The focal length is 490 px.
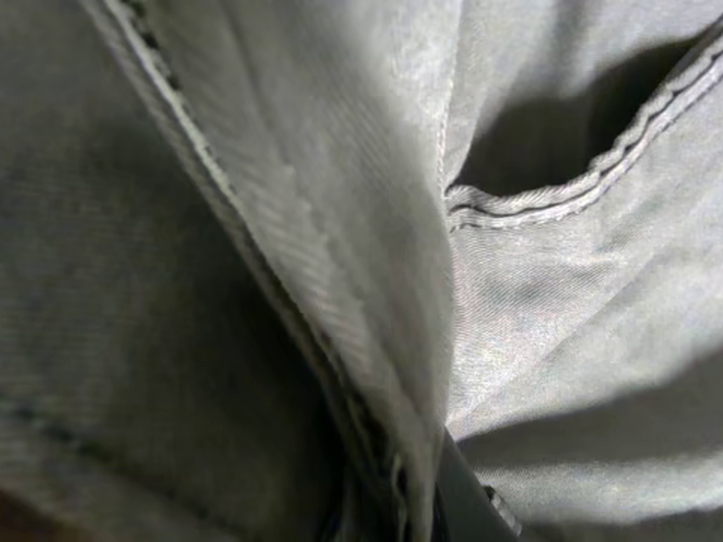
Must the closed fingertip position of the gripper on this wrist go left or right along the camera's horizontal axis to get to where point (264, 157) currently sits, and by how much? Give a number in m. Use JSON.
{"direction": "left", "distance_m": 0.021}

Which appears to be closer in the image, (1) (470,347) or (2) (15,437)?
(2) (15,437)

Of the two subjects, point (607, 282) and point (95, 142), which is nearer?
point (95, 142)

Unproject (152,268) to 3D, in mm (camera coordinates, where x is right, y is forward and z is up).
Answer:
(-33, 79, 0)

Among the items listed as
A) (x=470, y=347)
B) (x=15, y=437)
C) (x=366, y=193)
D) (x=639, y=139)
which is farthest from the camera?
(x=639, y=139)

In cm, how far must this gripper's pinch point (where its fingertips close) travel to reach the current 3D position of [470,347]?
4.5

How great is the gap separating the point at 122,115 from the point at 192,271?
26 mm

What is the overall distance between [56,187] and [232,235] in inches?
0.99

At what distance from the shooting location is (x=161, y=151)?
0.256ft

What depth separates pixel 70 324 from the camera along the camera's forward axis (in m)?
0.072

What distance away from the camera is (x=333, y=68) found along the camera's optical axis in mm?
92

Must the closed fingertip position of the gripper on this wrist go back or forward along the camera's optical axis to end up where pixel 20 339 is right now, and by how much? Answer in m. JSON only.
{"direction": "back", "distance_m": 0.027}

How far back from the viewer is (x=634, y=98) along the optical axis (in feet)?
0.502

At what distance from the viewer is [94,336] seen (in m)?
0.073

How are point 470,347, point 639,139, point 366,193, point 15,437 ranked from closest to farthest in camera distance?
point 15,437
point 366,193
point 470,347
point 639,139

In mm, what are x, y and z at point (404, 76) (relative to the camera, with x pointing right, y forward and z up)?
(9, 106, 42)

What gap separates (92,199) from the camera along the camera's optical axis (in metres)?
0.075

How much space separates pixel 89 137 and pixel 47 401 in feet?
0.123

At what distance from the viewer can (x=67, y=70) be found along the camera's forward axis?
0.070 meters

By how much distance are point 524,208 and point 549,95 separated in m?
0.035

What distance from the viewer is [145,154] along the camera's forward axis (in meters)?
0.077

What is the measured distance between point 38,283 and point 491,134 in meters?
0.107

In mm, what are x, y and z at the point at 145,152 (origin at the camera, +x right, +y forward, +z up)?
(-33, 77, 18)

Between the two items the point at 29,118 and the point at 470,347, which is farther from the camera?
the point at 470,347

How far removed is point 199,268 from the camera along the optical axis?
83mm

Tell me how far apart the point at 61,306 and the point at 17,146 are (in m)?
0.022

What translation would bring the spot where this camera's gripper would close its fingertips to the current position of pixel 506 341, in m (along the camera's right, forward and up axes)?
(0.036, 0.042, 0.014)
